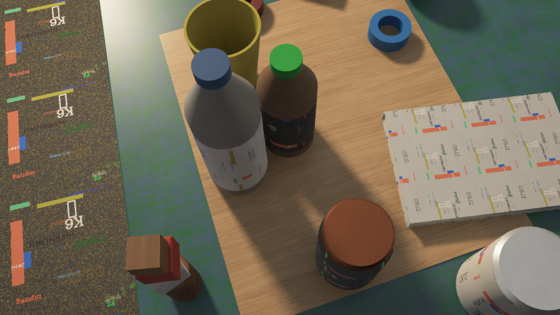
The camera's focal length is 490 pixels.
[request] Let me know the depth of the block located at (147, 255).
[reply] 36.8 cm
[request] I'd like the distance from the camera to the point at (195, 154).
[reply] 57.4 cm
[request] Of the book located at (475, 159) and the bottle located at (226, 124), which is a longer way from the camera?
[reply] The book
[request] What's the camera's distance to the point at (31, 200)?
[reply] 145.0 cm
